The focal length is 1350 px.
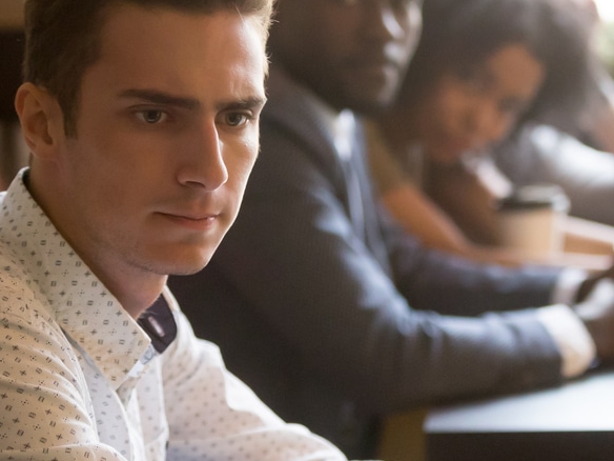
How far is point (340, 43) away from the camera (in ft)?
6.70

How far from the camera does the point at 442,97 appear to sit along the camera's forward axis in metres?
2.59

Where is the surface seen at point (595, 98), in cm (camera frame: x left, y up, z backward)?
(-63, 29, -293)

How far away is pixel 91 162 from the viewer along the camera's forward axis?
1.09 m

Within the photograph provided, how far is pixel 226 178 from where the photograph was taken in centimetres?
109

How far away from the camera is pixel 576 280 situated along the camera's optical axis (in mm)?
2252

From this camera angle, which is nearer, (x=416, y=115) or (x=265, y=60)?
(x=265, y=60)

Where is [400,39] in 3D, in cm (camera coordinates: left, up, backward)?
(-14, 29, -209)

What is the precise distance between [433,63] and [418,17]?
1.08 ft

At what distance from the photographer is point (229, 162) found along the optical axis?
3.63 ft

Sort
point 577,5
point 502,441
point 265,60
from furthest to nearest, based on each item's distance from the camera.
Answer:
point 577,5, point 502,441, point 265,60

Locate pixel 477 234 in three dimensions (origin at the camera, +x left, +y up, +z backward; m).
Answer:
(-0.36, -0.01, -2.82)

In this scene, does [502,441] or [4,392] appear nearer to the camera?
[4,392]

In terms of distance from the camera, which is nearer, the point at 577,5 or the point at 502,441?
the point at 502,441

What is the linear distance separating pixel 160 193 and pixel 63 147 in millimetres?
97

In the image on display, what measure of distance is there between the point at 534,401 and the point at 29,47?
2.90 feet

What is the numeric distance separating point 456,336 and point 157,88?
845mm

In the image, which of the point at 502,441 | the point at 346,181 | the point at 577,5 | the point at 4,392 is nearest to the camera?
the point at 4,392

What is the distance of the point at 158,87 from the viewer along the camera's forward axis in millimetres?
1066

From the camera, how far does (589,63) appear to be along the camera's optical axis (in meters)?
2.88

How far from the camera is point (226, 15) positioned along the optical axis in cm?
109

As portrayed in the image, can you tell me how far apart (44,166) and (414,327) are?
783mm

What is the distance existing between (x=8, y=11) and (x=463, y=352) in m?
1.66
